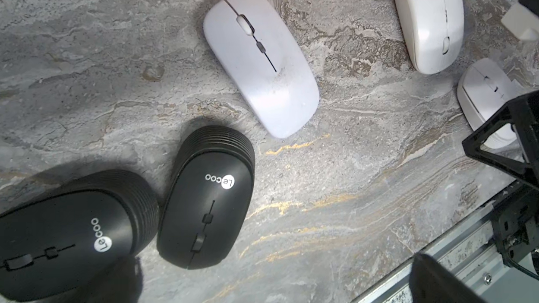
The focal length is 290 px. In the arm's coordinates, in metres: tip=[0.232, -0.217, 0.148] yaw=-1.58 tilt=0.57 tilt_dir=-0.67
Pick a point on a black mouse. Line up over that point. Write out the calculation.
Black mouse: pixel (64, 235)
Going straight down, the gripper lands at: (218, 187)
Offset right in the picture ≈ -0.088 m
Offset up in the picture ≈ -0.018 m
Picture right, in the arm's axes = (cos(yaw), sin(yaw)) = (cos(-1.58), sin(-1.58)) = (-0.009, -1.000)
Picture up, in the arm's axes = (-sin(yaw), cos(yaw)) = (1.000, -0.009)
Move = offset right × picture right + offset up × picture up = -0.088 × (-0.009, -1.000) + (-0.018) × (1.000, -0.009) = (-0.017, 0.088) m
New position = tip + move = (0.232, -0.217) + (-0.017, 0.088) = (0.215, -0.129) m
Distance to move = √((-0.017)² + 0.088²) = 0.090 m
Lined up before the move (within 0.02 m)? 0.090 ≥ 0.02, so no
